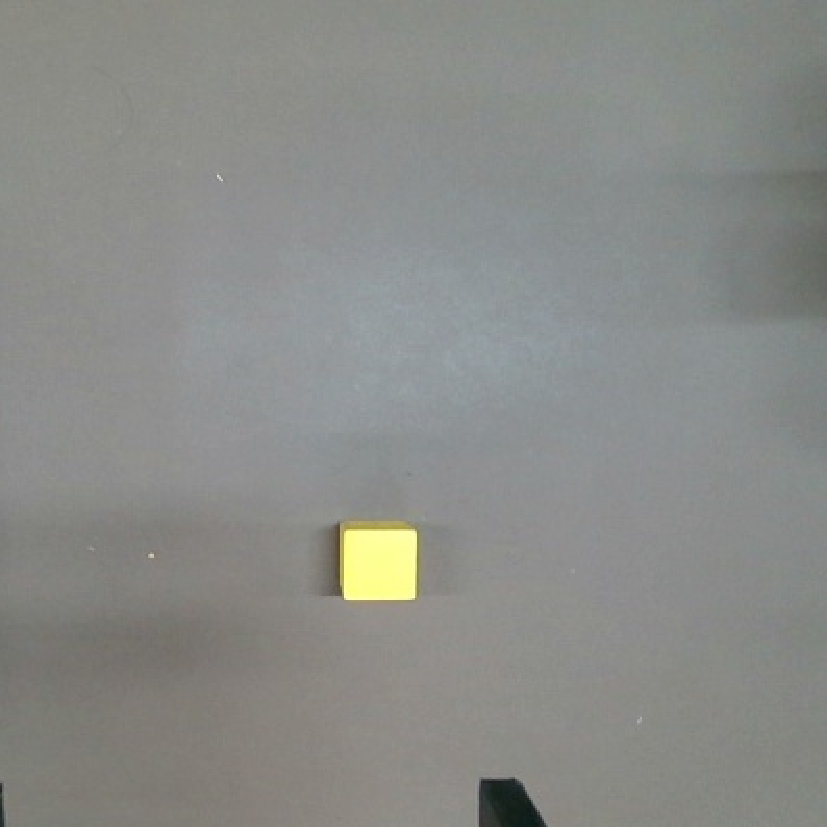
**Question:** Planning a pinch grasp: is the yellow block at column 378, row 550 narrower than the 8 centimetres finger gap?
[a] No
[b] Yes
**Answer:** b

